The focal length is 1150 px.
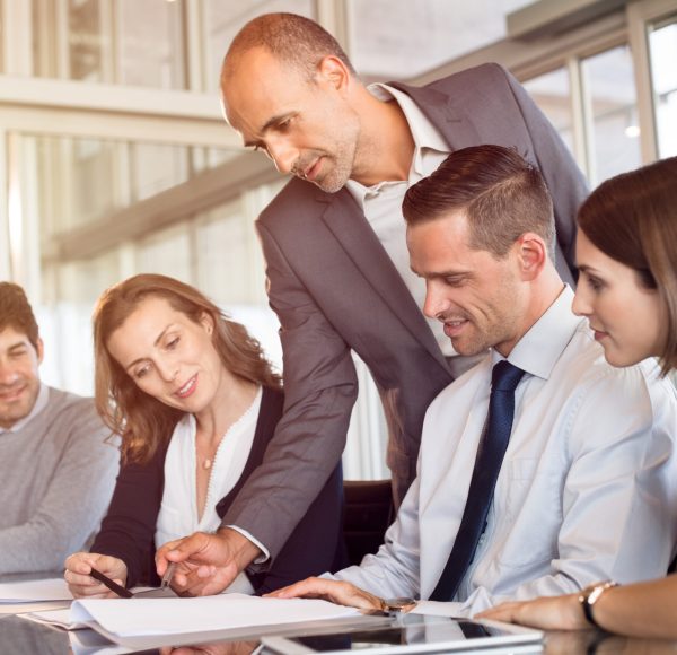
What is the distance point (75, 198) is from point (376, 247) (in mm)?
2495

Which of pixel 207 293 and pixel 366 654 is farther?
pixel 207 293

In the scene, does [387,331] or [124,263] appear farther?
[124,263]

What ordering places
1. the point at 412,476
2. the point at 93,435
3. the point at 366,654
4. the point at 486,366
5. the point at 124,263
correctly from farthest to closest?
1. the point at 124,263
2. the point at 93,435
3. the point at 412,476
4. the point at 486,366
5. the point at 366,654

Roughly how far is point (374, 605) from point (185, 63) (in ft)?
11.7

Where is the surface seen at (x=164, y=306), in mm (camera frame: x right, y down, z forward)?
(-411, -49, 2701)

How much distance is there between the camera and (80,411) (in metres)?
3.20

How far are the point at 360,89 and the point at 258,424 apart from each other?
2.60ft

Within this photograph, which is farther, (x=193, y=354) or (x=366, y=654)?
(x=193, y=354)

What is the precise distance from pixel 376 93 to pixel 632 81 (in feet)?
5.82

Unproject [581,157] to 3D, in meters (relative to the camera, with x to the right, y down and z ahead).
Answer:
(0.86, -0.60, 4.04)

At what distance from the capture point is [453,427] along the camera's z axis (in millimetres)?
1992

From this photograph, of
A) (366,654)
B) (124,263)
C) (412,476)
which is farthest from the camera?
(124,263)

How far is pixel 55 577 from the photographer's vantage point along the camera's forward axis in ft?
8.52

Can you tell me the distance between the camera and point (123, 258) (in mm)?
4641

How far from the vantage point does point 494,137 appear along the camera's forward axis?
90.4 inches

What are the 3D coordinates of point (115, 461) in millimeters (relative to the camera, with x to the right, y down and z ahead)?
(-599, 360, 3082)

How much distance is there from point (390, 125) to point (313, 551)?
2.98ft

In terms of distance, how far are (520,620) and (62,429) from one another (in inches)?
82.6

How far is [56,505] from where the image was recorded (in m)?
2.91

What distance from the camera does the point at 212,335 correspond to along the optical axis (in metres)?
2.72

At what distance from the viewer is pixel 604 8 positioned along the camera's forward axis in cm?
393

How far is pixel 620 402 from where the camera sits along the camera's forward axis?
64.9 inches
